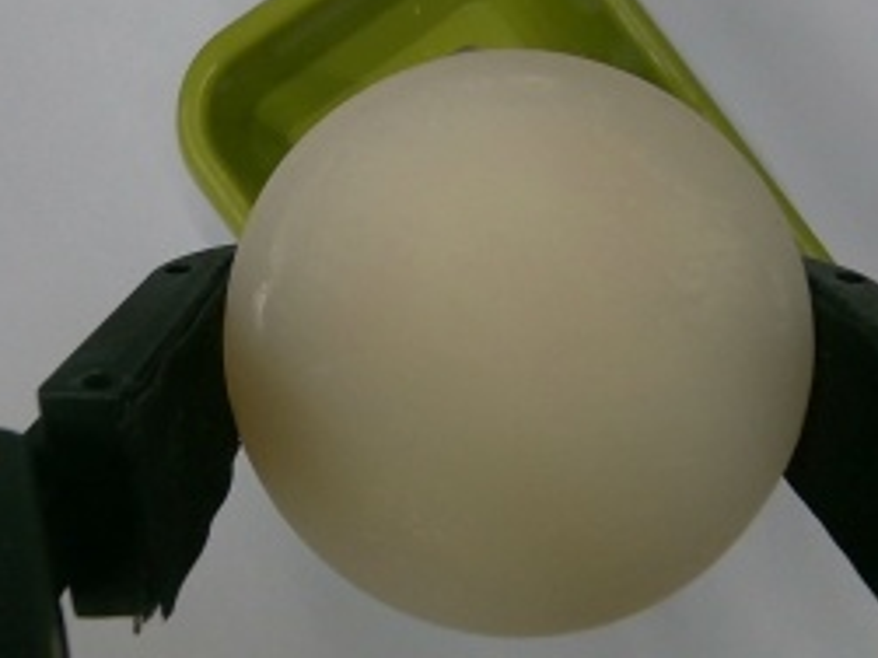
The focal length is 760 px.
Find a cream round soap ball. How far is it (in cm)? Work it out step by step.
Position in the image: (522, 323)
Edges: (225, 343), (809, 343)
Size in pixels = 809 - 225 = 584 px
True size ≈ 6.3 cm
Distance from the camera = focal length * true size / size in pixels = 760 * 6.3 / 584 = 8.2 cm
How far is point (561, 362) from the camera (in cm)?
7.6
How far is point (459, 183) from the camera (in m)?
0.077
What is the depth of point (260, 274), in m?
0.080
